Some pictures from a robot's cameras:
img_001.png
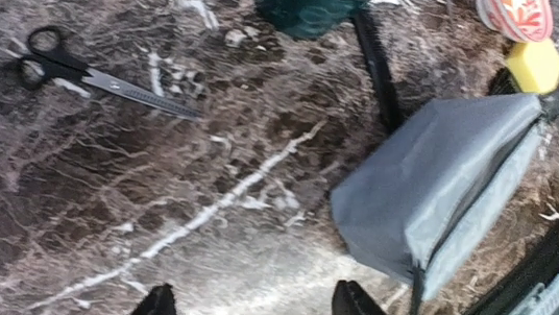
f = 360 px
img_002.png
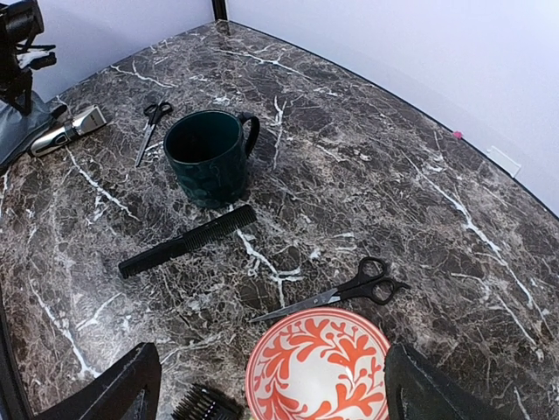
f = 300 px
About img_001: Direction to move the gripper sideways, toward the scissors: left.
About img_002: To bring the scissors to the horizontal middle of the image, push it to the left.
